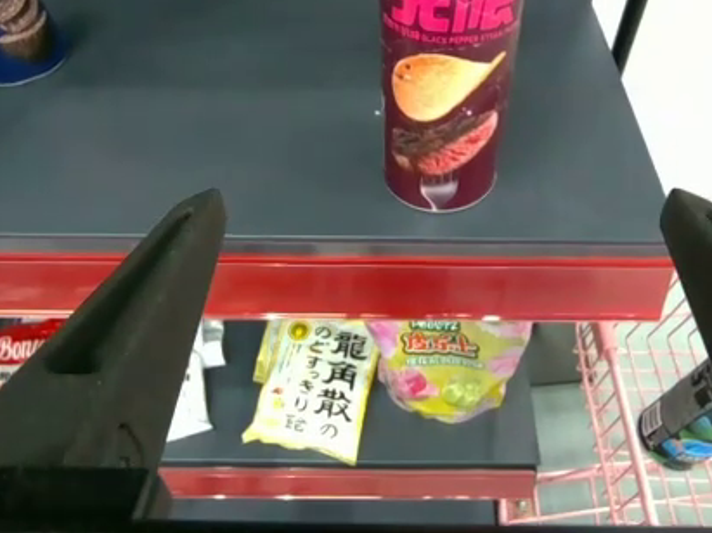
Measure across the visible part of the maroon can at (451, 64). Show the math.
Real size: about 5.5 cm
Endpoints: (383, 64), (511, 64)
Size in the image = 511 - 383 = 128 px
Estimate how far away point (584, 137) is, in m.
0.35
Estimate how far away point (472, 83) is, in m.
0.24
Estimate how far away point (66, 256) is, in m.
0.30
